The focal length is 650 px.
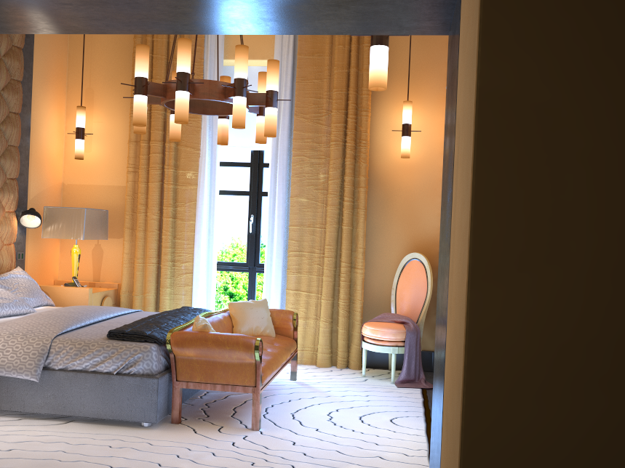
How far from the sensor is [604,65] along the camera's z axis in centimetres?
145

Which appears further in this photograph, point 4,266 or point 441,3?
point 4,266

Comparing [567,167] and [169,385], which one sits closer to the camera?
[567,167]

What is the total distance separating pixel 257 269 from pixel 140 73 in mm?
2890

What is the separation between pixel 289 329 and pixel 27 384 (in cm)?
215

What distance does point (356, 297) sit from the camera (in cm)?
614

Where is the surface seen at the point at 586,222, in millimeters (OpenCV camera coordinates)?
(620, -27, 1457)

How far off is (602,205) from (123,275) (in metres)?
5.62

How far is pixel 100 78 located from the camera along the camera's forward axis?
6709 mm

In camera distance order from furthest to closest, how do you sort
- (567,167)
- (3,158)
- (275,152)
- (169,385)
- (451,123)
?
(275,152), (3,158), (169,385), (451,123), (567,167)

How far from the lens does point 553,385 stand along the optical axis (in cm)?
147

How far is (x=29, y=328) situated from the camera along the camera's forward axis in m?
4.33

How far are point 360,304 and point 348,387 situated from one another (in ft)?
3.21

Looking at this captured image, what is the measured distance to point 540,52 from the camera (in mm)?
1473

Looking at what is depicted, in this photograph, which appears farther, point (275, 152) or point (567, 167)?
point (275, 152)

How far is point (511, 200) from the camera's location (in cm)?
148

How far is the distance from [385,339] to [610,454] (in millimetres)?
4152

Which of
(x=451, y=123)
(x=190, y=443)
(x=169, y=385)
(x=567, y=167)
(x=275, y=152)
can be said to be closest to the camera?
(x=567, y=167)

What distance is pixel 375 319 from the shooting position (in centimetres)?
589

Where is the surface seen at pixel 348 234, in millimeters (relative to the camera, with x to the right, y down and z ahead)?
(339, 4, 6124)

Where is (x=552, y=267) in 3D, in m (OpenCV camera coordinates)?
(0.55, 0.08, 1.47)

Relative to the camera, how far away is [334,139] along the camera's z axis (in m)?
6.15

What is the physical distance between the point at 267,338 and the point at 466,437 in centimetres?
385
